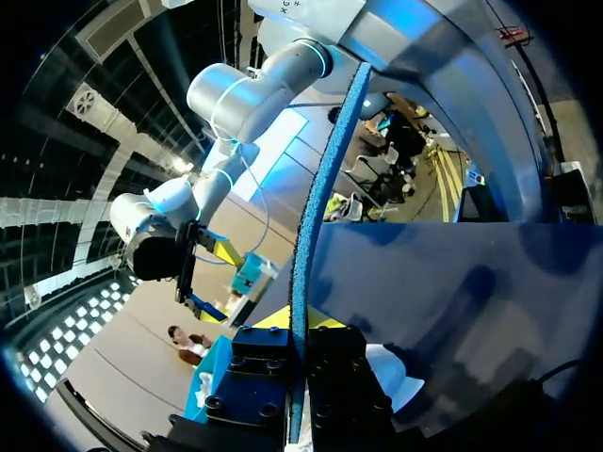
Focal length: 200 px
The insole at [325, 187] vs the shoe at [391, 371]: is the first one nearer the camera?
Yes.
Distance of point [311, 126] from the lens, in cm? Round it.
That's 203 centimeters.
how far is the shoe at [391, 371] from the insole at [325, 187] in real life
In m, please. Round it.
My estimate is 0.22 meters.
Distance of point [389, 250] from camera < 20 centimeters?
No.
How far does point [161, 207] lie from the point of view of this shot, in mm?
347 millimeters from the camera.
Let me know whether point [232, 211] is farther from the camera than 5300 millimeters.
No.
